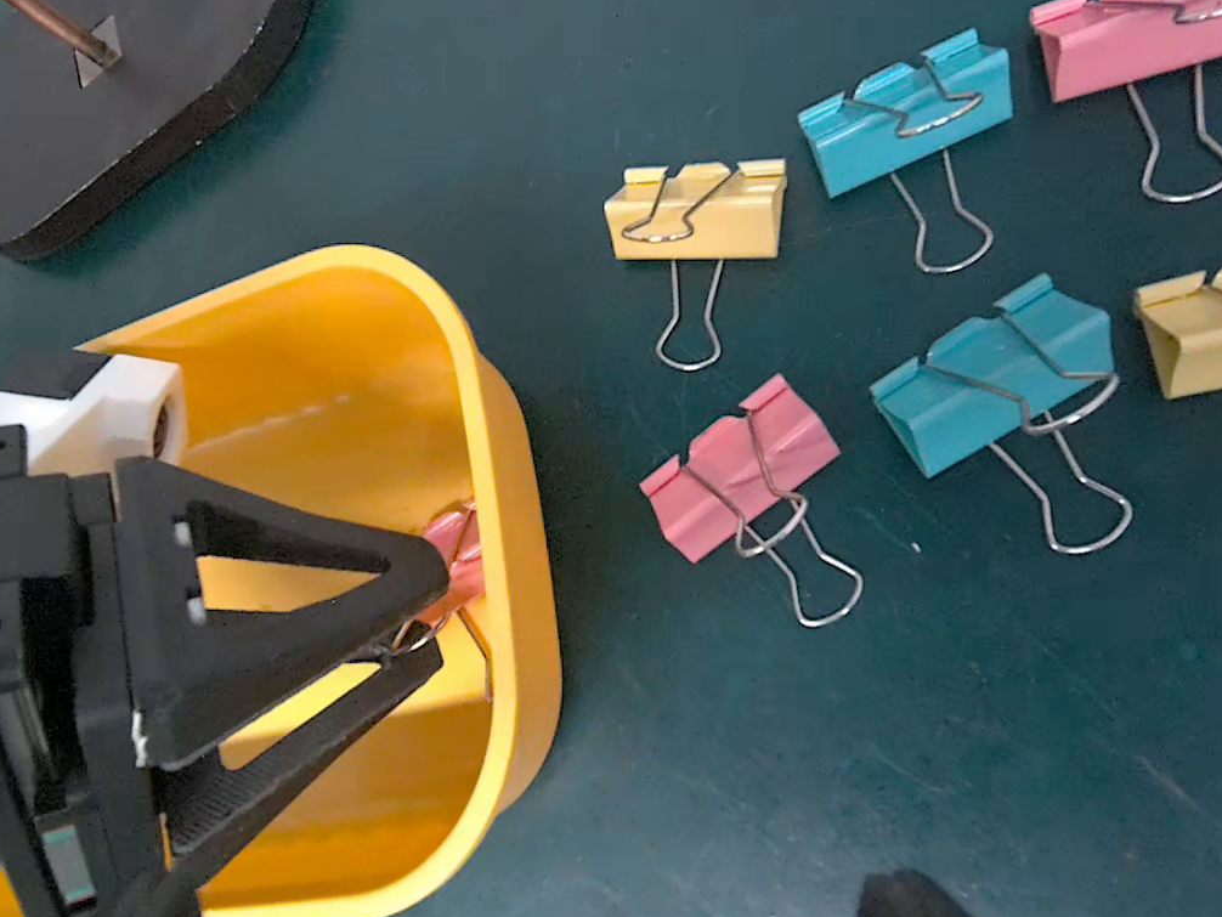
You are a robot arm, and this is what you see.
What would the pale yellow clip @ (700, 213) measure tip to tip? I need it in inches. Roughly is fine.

I'd put the pale yellow clip @ (700, 213) at 2in.

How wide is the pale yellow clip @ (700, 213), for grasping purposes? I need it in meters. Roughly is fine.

The pale yellow clip @ (700, 213): about 0.03m.

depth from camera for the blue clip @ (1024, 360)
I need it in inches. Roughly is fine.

Estimated at 8in.

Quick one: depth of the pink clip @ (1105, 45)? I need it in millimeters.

Around 219mm.

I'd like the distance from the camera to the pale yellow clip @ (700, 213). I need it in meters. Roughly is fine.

Roughly 0.25m.

